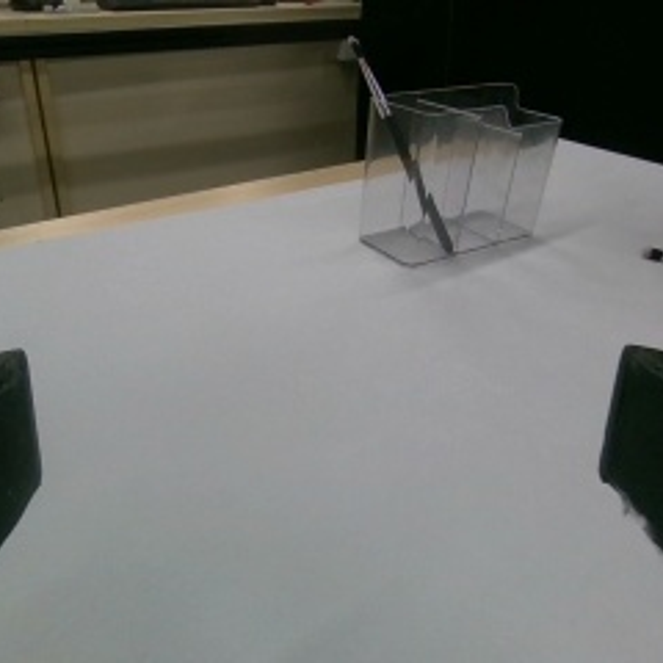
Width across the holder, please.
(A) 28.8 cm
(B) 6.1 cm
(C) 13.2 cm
(C)

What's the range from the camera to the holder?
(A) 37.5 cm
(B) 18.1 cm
(A)

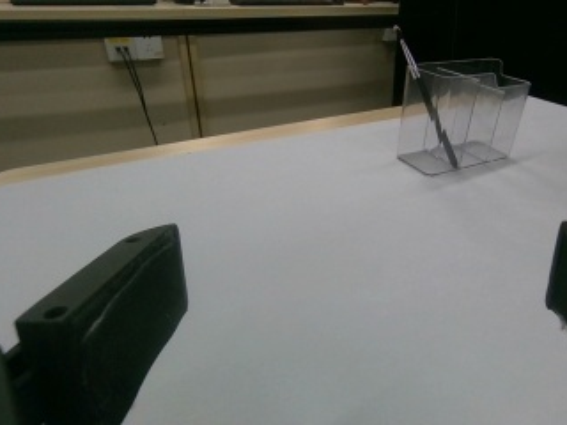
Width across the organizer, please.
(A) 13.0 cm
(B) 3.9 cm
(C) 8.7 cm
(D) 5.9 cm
(A)

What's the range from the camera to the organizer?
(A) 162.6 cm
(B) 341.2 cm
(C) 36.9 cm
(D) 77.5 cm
(C)

